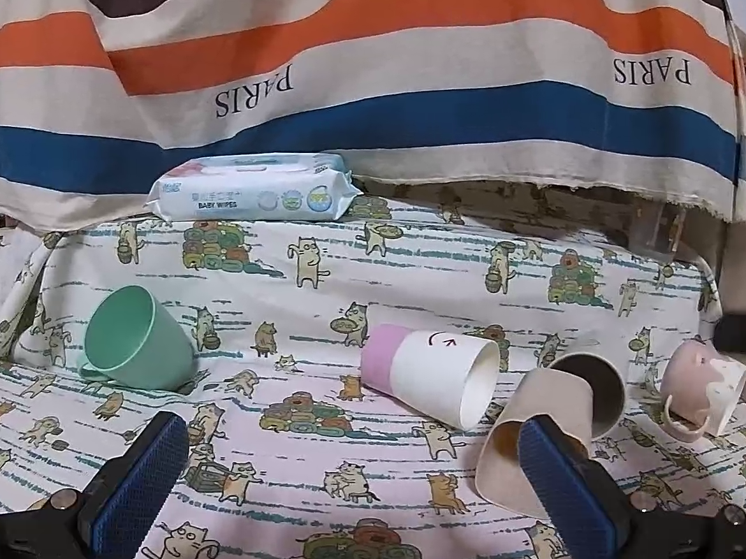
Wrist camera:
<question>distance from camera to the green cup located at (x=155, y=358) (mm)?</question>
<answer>318 mm</answer>
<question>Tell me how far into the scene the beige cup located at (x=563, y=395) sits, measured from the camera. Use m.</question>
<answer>0.237 m</answer>
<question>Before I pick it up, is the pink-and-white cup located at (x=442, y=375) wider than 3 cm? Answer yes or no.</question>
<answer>yes</answer>
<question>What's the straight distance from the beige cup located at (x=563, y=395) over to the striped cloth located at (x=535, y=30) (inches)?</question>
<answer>14.0 in</answer>
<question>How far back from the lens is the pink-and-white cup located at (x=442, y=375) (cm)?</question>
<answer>29.0 cm</answer>
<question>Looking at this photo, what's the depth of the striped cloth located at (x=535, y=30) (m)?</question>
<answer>0.303 m</answer>
